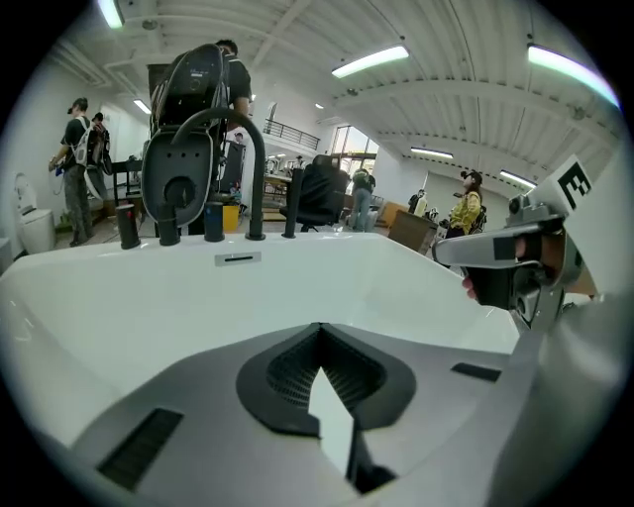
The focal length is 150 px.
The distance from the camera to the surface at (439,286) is fifty-three centimetres.
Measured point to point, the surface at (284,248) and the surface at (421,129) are four hundred twenty-five centimetres apart.
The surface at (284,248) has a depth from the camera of forty centimetres.
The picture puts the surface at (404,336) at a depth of sixty centimetres.
